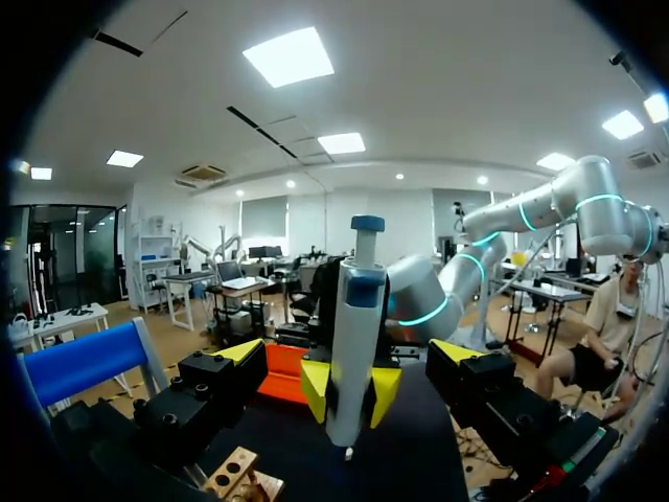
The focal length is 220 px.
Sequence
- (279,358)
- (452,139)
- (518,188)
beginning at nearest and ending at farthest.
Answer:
(279,358) → (452,139) → (518,188)

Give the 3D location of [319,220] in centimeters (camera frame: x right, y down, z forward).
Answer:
(-63.9, -103.7, 547.8)

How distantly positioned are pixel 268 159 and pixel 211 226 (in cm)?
294.7

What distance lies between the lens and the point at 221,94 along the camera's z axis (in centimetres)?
142.3

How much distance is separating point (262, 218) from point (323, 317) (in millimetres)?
6153

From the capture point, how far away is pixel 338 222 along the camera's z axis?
5.389m

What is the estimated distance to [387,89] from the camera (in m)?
1.625

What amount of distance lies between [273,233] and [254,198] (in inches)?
46.22

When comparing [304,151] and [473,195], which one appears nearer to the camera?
[304,151]

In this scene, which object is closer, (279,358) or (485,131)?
(279,358)

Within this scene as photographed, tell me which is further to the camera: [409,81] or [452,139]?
[452,139]

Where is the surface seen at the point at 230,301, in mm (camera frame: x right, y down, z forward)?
(-1623, 570, 2822)

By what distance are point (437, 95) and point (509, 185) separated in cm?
353.5

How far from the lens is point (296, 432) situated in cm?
35.6

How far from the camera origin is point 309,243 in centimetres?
557.8

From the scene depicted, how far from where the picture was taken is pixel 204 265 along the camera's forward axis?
3227 millimetres

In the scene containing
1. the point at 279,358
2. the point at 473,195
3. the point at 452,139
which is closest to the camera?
the point at 279,358

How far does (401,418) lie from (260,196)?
19.592 ft

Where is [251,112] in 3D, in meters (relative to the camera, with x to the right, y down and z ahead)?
(-1.026, -1.637, 1.873)

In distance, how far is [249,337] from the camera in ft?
7.890

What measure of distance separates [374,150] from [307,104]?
155.4 centimetres

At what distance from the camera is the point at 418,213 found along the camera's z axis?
5016 millimetres

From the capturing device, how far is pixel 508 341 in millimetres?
1912
